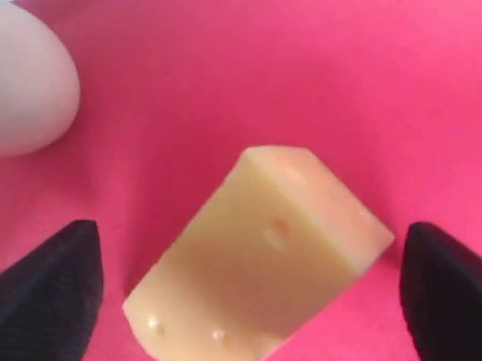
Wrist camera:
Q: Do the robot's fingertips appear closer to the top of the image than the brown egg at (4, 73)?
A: no
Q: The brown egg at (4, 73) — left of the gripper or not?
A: yes
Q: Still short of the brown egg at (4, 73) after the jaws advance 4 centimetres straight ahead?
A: no
